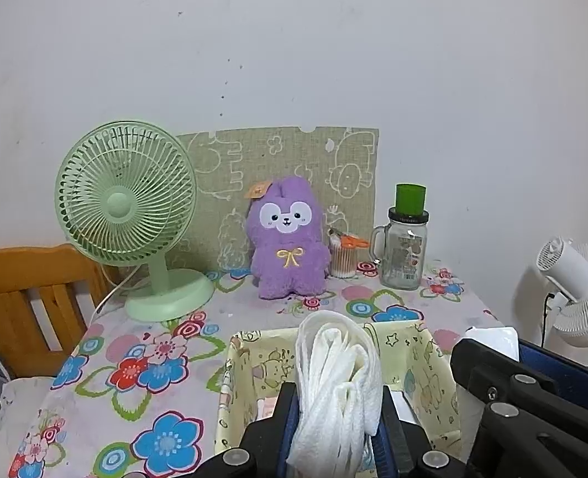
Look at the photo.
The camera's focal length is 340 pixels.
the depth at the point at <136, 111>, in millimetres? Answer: 586 millimetres
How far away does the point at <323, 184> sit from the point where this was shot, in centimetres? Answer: 66.8 centimetres
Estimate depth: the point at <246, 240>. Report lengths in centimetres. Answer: 69.2 centimetres
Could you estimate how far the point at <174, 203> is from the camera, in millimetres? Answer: 453 millimetres
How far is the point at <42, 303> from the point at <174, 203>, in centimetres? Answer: 53.9 centimetres
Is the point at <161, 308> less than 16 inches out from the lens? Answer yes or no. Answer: no
